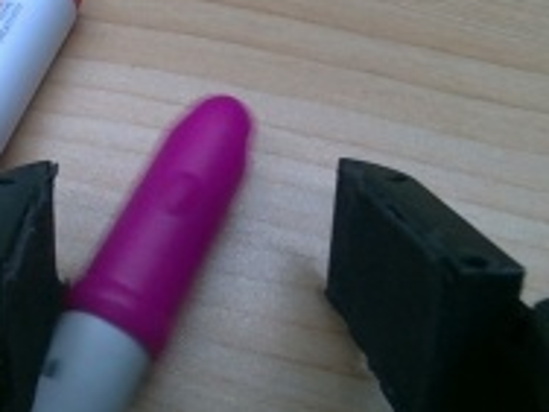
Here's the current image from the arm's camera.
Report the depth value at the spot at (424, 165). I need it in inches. approx. 5.2 in
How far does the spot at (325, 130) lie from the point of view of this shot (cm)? approx. 13.2 cm
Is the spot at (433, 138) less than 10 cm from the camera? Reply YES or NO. NO
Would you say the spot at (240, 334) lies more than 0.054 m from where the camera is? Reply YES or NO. YES
